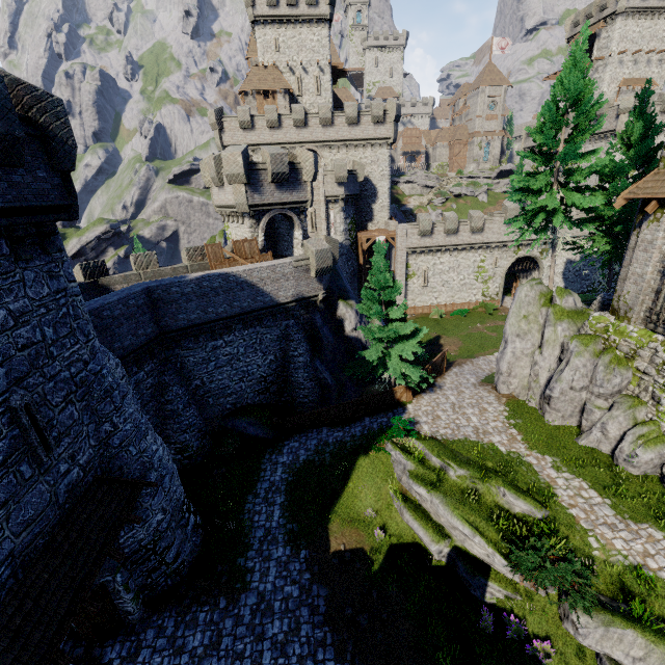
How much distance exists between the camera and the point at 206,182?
25391 mm

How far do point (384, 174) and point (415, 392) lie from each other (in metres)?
29.9

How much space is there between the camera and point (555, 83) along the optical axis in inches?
691

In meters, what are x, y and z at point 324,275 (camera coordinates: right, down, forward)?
(-0.55, -3.98, 23.36)

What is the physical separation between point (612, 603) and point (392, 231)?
36.6 meters

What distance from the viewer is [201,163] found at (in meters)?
24.9

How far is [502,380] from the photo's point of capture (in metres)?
20.4

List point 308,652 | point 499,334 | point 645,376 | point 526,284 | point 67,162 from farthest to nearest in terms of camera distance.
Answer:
point 499,334
point 526,284
point 645,376
point 308,652
point 67,162

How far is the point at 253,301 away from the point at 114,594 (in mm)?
14207

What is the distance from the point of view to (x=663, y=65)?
50219 mm

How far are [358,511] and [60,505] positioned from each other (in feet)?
38.2

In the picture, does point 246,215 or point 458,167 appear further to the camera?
point 458,167

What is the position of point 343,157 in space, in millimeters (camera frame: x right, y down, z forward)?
(1311, -21046, 39969)

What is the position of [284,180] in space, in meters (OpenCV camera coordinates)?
(-3.35, -10.57, 23.08)

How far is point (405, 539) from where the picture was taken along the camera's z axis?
47.5ft

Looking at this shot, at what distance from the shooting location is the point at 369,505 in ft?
52.3

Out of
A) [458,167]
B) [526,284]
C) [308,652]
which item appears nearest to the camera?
[308,652]

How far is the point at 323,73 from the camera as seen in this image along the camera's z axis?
46.6m

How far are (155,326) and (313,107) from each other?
45.0 meters

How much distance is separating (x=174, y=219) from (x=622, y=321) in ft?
276

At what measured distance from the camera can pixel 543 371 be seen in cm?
1867

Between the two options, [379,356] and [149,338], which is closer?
[149,338]

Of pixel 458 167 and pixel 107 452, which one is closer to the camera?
pixel 107 452
